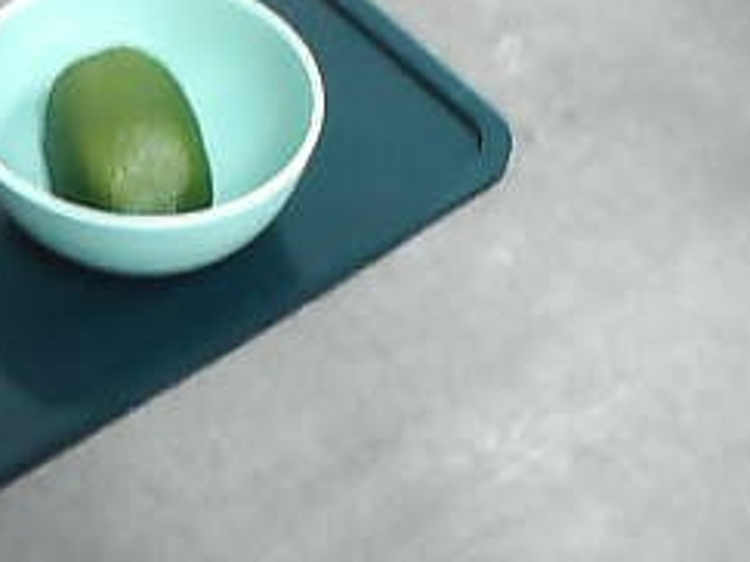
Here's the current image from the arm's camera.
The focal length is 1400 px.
[request] What's the minimum gripper opening that fits around the dark green avocado in centimetres? Just the number.
[reply] 5.3
[request] How far do you reckon the dark tray at x=378, y=106 is from the light teal bowl at x=10, y=60 in centimetres? Just the number.
[reply] 14.6
[request] Can you tell how far the dark green avocado is from the camera in centimetres? Just the number.
[reply] 46.6
